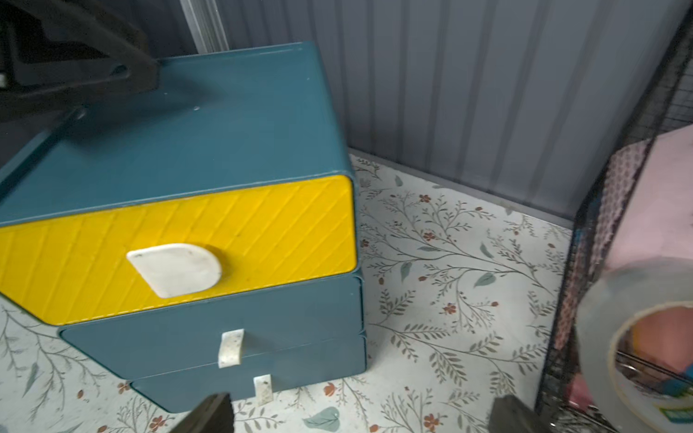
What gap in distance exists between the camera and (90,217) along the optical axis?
0.149 meters

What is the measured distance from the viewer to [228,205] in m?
0.157

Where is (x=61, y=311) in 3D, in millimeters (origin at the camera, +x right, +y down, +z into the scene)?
(-159, 50, 182)

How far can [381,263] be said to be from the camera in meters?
0.396

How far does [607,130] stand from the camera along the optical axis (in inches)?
13.94

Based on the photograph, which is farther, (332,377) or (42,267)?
(332,377)

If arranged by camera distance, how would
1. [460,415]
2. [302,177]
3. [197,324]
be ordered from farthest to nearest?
[460,415] > [197,324] > [302,177]

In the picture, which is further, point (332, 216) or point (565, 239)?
point (565, 239)

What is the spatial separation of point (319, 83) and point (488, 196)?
33.7cm

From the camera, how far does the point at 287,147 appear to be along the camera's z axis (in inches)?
6.71

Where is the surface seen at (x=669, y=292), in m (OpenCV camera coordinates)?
(0.186, 0.040, 0.165)

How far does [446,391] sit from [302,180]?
0.790ft

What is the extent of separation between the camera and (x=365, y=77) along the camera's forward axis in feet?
1.715

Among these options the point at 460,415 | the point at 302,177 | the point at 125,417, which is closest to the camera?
the point at 302,177

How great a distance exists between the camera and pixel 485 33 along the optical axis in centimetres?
38.0

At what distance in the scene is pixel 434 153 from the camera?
1.706 ft

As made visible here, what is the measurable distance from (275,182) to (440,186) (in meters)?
0.388

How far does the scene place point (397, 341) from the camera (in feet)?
1.050

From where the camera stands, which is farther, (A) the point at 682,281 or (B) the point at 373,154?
(B) the point at 373,154

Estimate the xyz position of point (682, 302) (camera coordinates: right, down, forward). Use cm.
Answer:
(18.6, 4.4, 15.8)

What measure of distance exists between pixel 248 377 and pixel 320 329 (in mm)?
85

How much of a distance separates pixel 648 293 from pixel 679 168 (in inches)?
6.46

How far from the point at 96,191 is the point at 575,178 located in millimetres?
495
